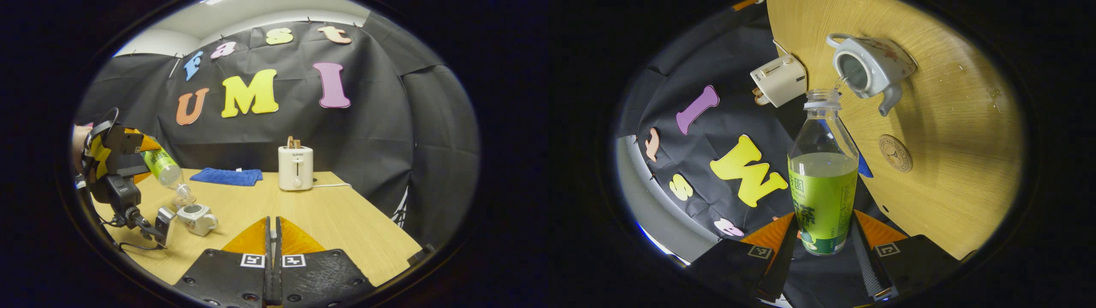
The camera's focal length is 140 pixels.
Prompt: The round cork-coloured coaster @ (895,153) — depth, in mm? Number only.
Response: 275

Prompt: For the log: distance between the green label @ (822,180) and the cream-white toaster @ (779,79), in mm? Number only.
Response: 361

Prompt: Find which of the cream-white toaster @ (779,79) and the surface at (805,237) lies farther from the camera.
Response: cream-white toaster @ (779,79)

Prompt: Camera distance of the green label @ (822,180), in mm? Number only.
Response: 93

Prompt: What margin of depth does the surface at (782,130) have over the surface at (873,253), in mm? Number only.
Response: 489

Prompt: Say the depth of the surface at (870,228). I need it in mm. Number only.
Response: 98

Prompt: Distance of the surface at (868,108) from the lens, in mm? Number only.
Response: 258

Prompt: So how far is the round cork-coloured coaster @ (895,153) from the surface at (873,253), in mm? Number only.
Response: 263

